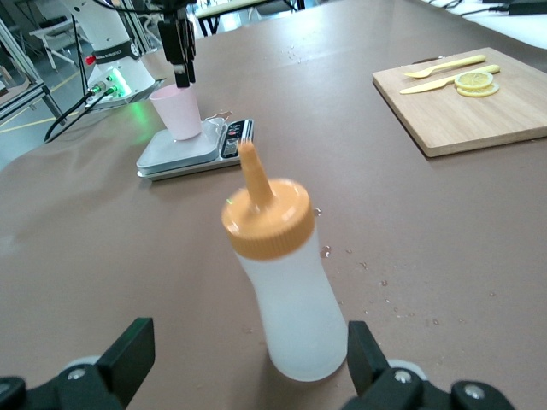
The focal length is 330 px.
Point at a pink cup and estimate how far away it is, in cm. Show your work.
Location: (175, 104)
Edge pixels: (167, 86), (192, 136)
Span in the image = √((192 - 167)² + (136 - 86)²) = 56 px
True span ≈ 9.8 cm
Distance from the camera = focal length × true span / span in the image = 330 × 9.8 / 56 = 57.8 cm
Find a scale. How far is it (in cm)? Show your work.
Location: (167, 157)
Edge pixels: (140, 158), (253, 135)
Span in the image = √((253 - 140)² + (158 - 135)²) = 115 px
True span ≈ 20.4 cm
Distance from the camera = focal length × true span / span in the image = 330 × 20.4 / 115 = 58.5 cm
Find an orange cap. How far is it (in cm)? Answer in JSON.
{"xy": [268, 221], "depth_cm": 17.8}
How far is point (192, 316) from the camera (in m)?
0.342
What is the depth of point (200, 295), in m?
0.361
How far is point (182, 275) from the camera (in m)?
0.391
